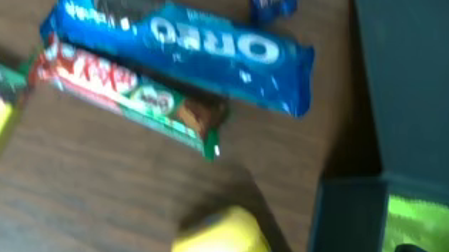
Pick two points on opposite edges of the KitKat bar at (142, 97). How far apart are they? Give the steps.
Physical size ≈ 12.6 cm
Endpoints: (40, 54), (216, 129)
Size in pixels = √((216 - 40)² + (129 - 54)²) = 191 px
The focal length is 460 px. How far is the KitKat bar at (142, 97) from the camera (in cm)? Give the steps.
Distance from the camera = focal length × physical size / size in pixels = 460 × 12.6 / 191 = 30.3 cm
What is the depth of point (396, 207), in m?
0.312
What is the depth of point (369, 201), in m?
0.265
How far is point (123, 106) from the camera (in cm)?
30.3
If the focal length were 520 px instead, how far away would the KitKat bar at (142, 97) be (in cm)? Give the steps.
Distance from the camera = focal length × physical size / size in pixels = 520 × 12.6 / 191 = 34.3 cm
